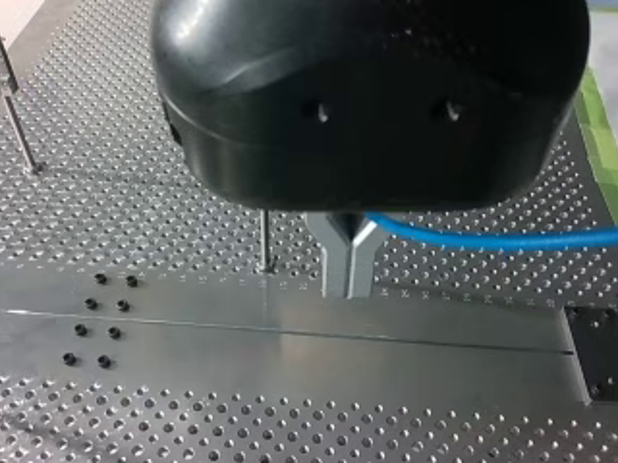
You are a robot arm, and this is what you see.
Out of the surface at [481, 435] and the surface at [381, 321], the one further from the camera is the surface at [381, 321].
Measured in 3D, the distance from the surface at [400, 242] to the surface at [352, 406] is 199 mm.
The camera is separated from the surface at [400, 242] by 622 mm.
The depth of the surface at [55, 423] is 466 mm.
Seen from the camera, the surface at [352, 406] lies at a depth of 488 mm.
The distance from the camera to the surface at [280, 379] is 503 mm.
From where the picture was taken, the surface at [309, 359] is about 517 mm away.
